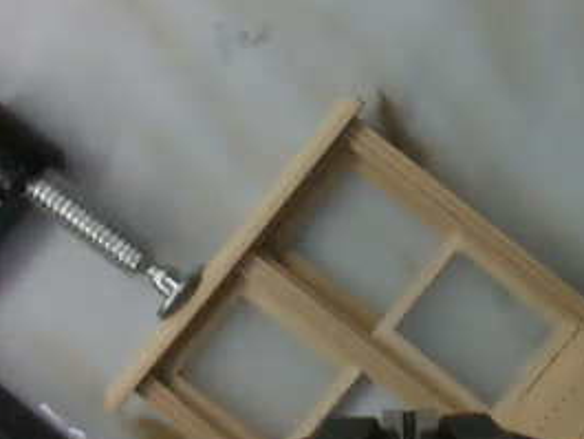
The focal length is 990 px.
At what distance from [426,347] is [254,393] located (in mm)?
69

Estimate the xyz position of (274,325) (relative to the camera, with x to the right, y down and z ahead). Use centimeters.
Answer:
(-0.6, 4.0, 39.0)

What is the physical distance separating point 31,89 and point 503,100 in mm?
183

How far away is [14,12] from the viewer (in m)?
0.401

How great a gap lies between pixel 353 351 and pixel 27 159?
139mm

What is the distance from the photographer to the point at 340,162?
37.7 centimetres

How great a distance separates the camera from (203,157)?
393 mm

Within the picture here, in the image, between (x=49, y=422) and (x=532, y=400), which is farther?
(x=49, y=422)

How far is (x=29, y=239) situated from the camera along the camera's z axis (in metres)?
0.408

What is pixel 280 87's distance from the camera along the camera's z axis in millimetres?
385

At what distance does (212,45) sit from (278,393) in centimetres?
13.6

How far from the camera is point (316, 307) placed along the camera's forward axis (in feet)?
1.237

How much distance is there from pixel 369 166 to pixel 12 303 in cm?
15.1

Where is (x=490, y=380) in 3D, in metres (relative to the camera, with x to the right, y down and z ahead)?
(0.075, 0.061, 0.377)

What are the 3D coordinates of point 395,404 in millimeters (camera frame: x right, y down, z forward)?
(40, 71, 387)

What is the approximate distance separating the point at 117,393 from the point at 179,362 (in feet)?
0.080

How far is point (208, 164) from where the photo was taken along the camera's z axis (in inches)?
15.47

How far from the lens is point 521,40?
36.8 centimetres

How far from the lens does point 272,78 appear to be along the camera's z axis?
1.265ft

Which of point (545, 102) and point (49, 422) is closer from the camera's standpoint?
point (545, 102)
